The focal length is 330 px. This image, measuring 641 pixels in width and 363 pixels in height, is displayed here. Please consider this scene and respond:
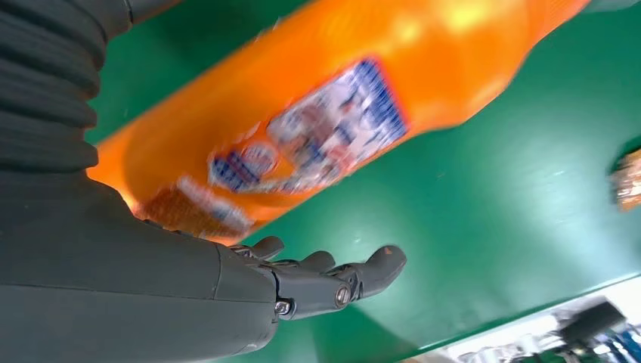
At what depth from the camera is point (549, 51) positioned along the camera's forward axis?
0.232m

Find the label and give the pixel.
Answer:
(317, 144)

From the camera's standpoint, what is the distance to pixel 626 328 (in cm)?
73.6

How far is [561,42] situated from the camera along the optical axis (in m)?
0.228

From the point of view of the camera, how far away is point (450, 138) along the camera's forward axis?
278 mm
